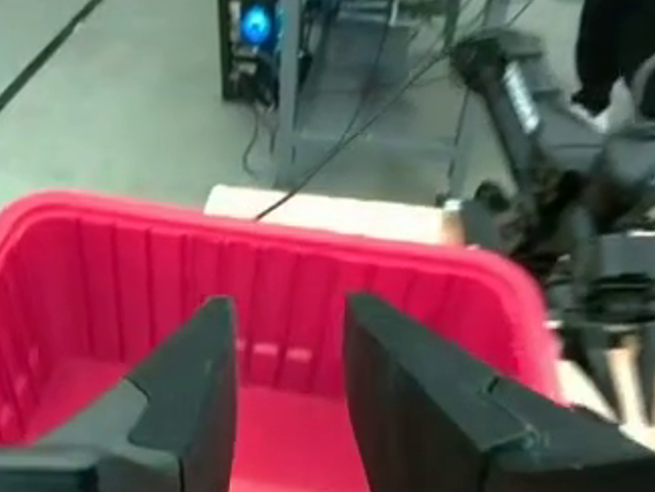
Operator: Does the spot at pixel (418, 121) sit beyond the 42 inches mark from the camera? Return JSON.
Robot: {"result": true}
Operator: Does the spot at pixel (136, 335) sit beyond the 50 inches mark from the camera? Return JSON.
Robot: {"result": false}
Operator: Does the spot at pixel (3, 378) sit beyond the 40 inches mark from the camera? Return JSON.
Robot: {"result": false}
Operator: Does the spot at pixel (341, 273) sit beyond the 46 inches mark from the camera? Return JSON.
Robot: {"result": false}
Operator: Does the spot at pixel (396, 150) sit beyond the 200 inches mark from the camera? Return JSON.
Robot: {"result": false}
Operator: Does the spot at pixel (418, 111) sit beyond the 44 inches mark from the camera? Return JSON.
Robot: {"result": true}
